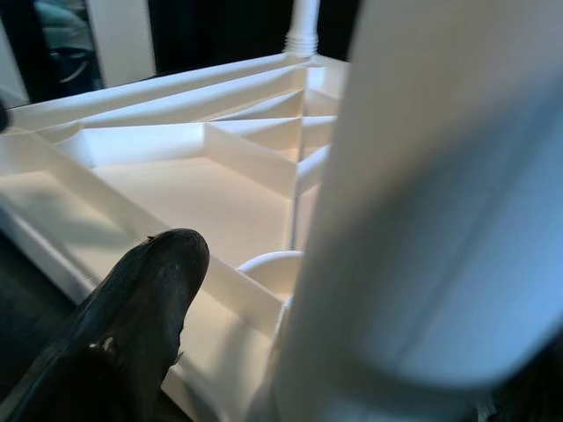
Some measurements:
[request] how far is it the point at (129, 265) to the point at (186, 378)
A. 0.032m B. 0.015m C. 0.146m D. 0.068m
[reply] D
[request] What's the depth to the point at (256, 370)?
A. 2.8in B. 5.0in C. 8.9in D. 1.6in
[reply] B
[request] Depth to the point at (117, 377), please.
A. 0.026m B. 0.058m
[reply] B
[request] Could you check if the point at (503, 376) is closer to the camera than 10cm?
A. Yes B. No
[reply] A
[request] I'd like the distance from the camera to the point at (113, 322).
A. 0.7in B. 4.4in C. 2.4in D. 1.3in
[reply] C
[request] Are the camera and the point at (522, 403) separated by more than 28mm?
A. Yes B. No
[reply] A
